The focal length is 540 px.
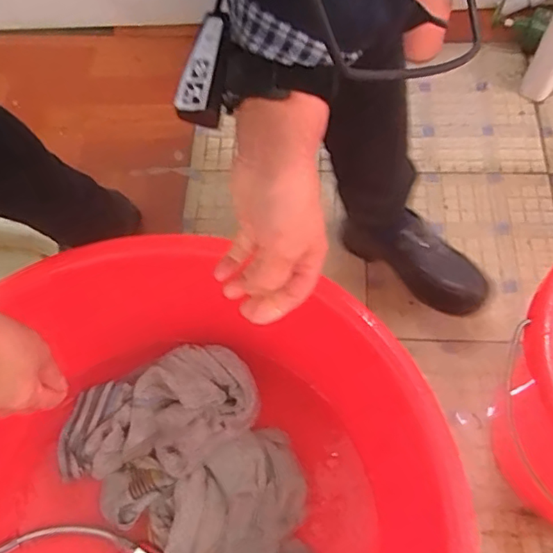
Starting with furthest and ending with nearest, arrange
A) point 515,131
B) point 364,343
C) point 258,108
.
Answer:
point 515,131 → point 364,343 → point 258,108

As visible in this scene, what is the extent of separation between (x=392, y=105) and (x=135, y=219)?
1.442 ft

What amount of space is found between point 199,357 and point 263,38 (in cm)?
43.7

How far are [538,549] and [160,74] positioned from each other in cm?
94.7

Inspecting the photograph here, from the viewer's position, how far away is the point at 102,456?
0.673m

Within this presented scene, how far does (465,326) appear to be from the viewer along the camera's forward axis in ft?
2.464

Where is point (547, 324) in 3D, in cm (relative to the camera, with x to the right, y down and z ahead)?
(23.9, 4.4, 47.8)

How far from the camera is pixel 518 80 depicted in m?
0.958

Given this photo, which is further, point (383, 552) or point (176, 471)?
point (176, 471)

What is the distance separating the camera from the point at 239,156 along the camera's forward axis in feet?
1.178

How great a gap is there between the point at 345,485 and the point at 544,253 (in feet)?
1.529

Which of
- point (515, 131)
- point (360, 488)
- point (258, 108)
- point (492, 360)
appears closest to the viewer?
point (258, 108)

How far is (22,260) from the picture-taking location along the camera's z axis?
92.0 centimetres

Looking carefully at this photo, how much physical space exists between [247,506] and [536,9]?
0.920 meters

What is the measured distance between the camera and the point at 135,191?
922mm

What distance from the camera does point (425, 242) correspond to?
71.9cm

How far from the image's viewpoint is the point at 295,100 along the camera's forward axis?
13.25 inches

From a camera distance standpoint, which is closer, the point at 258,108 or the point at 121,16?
the point at 258,108

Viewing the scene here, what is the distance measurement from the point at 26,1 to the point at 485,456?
1032mm

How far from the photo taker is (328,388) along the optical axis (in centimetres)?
64.7

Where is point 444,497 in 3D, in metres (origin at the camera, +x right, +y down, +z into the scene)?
(0.149, 0.197, 0.473)

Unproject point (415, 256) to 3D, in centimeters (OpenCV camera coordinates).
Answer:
(18.4, -2.5, 71.9)
